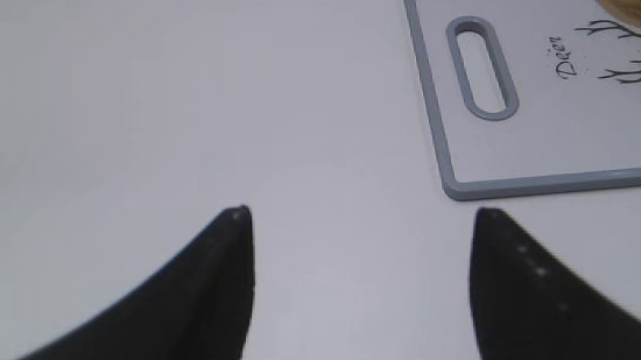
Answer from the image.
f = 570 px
The gripper needs to line up with the board located at (x=533, y=140); what side-to-side move does that take (mm)? A rough figure will do.
Answer:
Right by 124mm.
Forward gap along the gripper's pointing direction between gripper tips and the board located at (x=533, y=140) (mm)? A rough figure will do.
Answer:
265mm.
